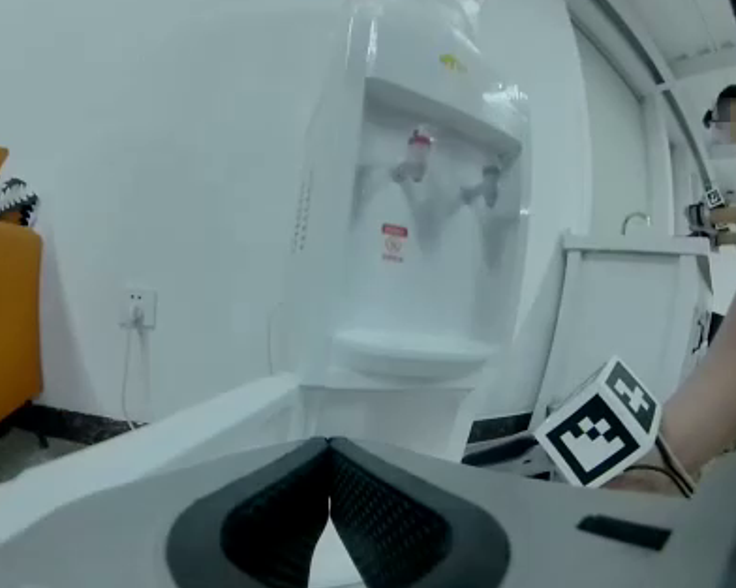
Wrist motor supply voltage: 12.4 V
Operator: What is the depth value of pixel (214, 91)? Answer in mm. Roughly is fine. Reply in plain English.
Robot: Estimated at 512mm.
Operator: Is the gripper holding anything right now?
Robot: No, nothing
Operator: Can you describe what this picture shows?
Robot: A gripper is in front of a white machine with a recessed front, beside a white wall, with a person's arm and a patterned marker cube off to the right.
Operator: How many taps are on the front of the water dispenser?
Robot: Two
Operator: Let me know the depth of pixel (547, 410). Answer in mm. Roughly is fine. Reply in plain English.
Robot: 991mm or so.
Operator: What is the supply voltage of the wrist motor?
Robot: The wrist motor supply voltage is 12.4 V.
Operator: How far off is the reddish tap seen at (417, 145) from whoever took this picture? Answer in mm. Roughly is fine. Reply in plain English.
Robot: Roughly 290mm from the viewpoint.
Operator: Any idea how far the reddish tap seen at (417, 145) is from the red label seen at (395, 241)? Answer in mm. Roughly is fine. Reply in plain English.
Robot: Best guess: 111mm.
